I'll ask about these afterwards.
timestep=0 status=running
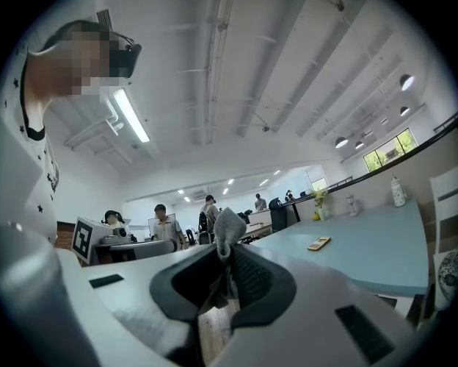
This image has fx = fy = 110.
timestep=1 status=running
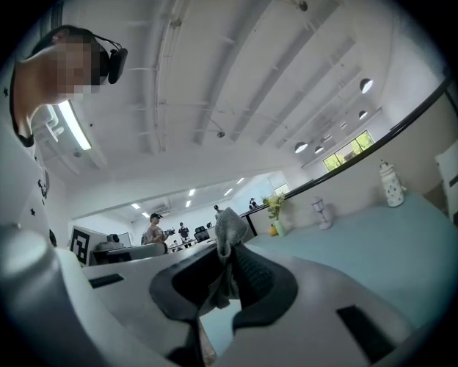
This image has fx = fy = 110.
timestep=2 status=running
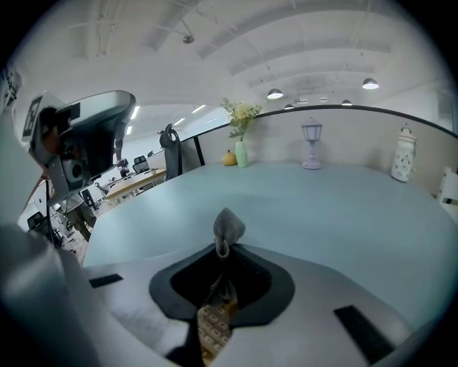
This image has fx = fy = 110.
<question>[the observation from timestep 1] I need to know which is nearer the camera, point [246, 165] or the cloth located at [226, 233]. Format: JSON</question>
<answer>{"estimate": "cloth located at [226, 233]"}</answer>
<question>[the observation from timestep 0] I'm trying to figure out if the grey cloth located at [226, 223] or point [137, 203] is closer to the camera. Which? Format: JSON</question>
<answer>{"estimate": "grey cloth located at [226, 223]"}</answer>
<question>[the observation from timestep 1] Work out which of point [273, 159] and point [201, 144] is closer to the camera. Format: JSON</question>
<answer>{"estimate": "point [201, 144]"}</answer>
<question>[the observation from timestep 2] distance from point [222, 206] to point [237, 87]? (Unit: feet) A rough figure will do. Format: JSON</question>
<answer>{"estimate_ft": 16}</answer>
